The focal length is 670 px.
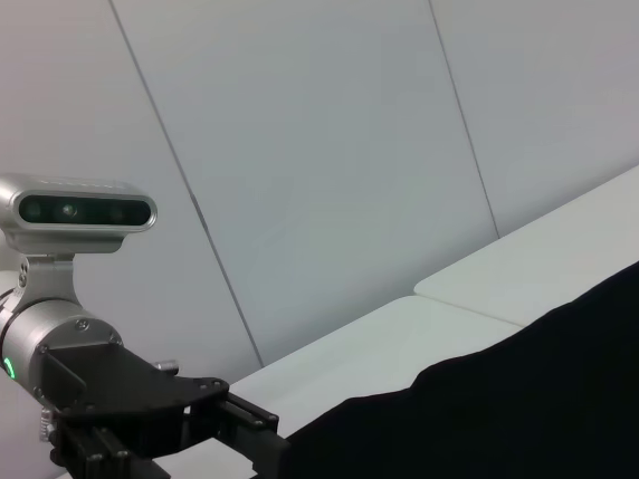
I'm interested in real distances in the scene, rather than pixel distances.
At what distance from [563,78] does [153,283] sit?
637mm

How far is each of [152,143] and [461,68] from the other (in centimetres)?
42.4

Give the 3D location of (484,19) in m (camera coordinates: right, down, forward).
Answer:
(0.221, -0.296, 0.913)

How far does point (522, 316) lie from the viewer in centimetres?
70.5

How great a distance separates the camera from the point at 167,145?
79.4 centimetres

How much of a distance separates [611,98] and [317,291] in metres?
0.527

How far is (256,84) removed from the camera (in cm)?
81.8

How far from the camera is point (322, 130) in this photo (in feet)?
2.822

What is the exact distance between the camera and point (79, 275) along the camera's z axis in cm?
78.4

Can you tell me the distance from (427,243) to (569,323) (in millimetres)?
316

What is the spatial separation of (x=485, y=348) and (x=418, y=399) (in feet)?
0.324

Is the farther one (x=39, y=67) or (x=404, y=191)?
(x=404, y=191)

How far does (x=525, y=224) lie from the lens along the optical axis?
3.277ft

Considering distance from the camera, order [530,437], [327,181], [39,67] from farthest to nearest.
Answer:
[327,181] > [39,67] > [530,437]

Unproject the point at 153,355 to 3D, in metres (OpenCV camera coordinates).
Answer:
(-0.203, 0.142, 0.831)

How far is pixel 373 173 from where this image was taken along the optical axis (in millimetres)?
898

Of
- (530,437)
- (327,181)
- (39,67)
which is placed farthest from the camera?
(327,181)

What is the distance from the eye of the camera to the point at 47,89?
2.418ft

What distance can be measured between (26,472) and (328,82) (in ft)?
1.902

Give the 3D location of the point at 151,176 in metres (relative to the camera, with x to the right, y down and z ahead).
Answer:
(-0.197, -0.073, 0.794)

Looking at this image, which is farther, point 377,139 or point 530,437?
point 377,139

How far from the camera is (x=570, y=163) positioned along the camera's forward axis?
3.305 ft

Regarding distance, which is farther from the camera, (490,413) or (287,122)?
(287,122)
